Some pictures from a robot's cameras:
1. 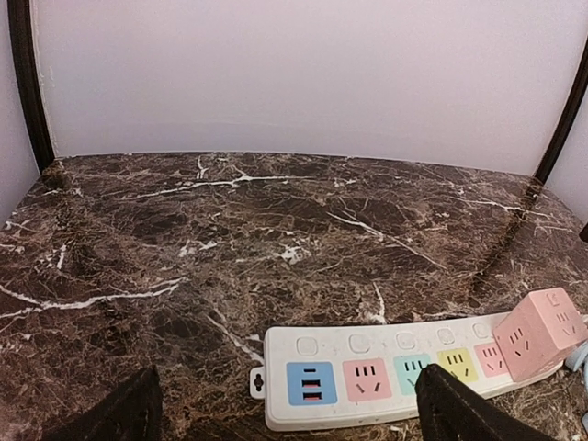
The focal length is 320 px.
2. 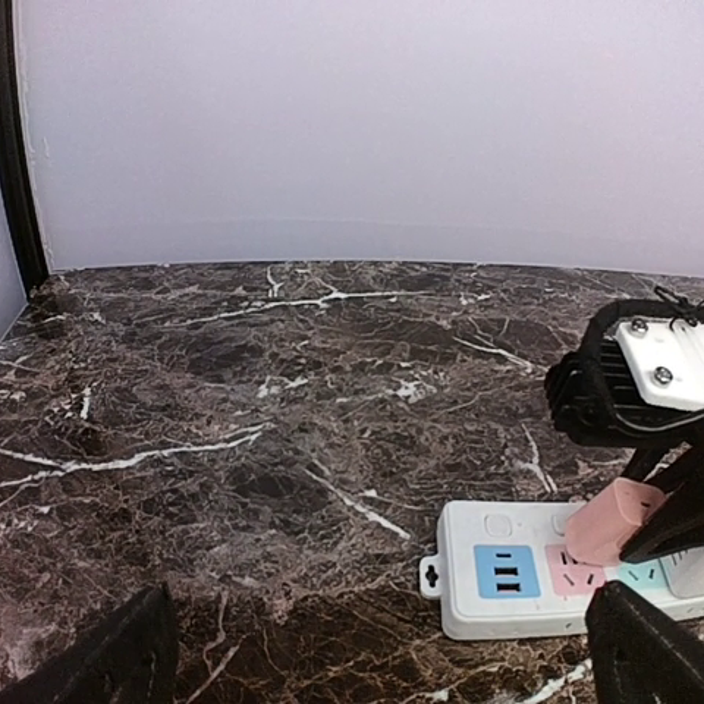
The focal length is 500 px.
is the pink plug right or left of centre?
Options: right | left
right
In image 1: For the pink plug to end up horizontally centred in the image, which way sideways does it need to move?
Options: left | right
left
